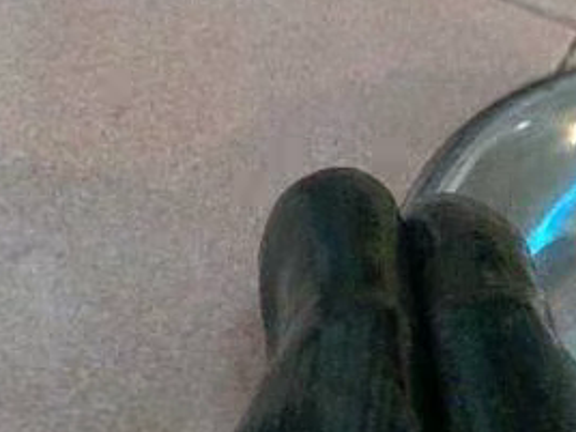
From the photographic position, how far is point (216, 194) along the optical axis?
0.162 m

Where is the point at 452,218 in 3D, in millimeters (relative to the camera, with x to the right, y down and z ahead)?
(18, 0, 93)

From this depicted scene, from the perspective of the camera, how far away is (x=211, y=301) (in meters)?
0.145

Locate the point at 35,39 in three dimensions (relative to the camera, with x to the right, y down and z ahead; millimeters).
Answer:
(-54, -38, 188)

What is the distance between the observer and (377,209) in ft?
0.312

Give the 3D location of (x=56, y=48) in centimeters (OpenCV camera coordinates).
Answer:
(-4.9, -3.6, 18.7)

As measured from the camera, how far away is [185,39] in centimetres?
19.4

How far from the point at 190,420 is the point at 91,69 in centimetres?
8.6

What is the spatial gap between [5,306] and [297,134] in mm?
67

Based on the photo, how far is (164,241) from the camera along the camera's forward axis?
153 millimetres

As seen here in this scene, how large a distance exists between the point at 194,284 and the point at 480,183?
52 millimetres

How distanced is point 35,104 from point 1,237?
36mm

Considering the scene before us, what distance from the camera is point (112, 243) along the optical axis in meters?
0.151

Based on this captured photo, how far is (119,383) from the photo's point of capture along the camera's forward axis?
0.132m

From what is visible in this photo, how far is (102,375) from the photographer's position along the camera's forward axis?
13.3cm

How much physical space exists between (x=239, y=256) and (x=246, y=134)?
33 mm

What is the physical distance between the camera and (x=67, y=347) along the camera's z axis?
136 millimetres
